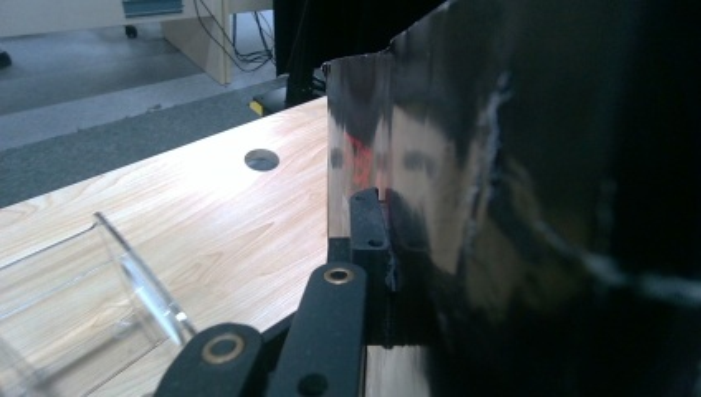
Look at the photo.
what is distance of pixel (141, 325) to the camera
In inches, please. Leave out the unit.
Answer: 12.9
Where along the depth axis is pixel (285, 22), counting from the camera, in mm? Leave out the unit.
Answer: 1449
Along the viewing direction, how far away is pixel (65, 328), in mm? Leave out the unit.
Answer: 313
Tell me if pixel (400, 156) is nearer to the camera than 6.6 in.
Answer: yes
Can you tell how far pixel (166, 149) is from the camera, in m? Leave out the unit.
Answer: 1.328
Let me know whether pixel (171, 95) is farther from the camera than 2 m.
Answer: no
